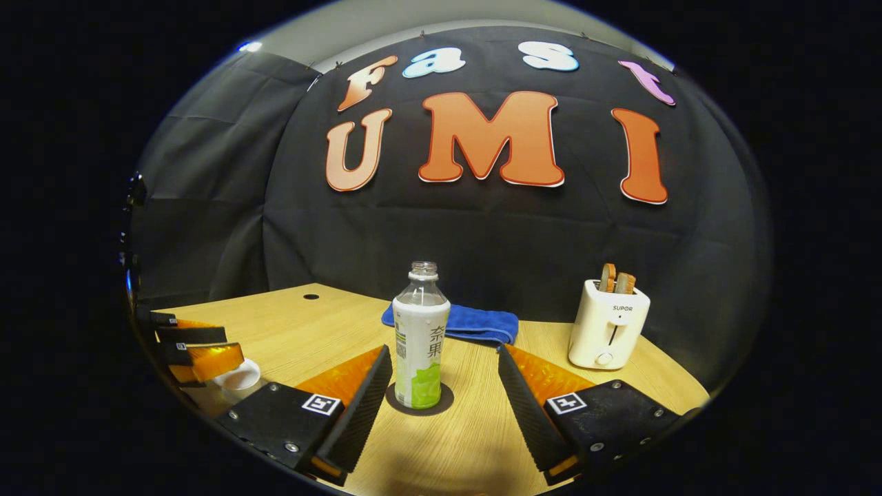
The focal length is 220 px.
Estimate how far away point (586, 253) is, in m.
0.389
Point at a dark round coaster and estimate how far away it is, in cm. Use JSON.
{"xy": [445, 401], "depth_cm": 21.2}
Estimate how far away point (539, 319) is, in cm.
45.4
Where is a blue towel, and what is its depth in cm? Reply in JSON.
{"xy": [473, 324], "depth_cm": 39.2}
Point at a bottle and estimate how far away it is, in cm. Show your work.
Location: (421, 305)
Edge pixels: (395, 335), (444, 335)
Size in the image = 444 − 395 = 49 px
Actual size ≈ 4.4 cm
Depth = focal length × actual size ÷ size in the image = 220 × 4.4 ÷ 49 = 19.8 cm
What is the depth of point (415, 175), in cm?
50.5
